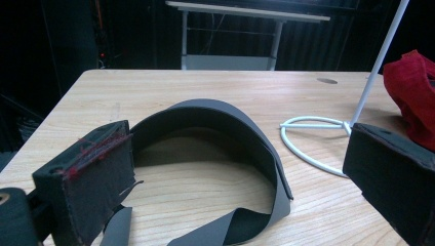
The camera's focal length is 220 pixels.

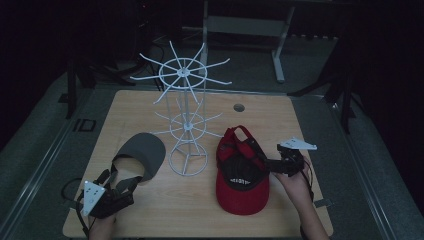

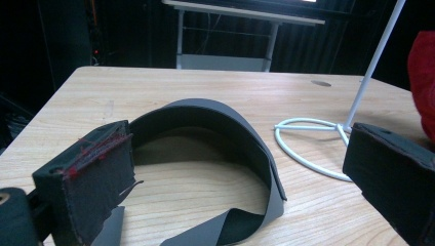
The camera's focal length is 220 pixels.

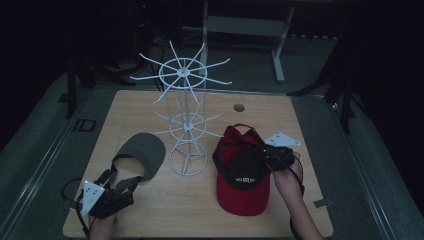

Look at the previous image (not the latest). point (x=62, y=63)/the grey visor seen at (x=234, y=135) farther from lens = point (x=62, y=63)
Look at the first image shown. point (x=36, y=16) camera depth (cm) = 102
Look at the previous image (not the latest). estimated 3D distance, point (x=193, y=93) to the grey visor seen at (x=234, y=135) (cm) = 22
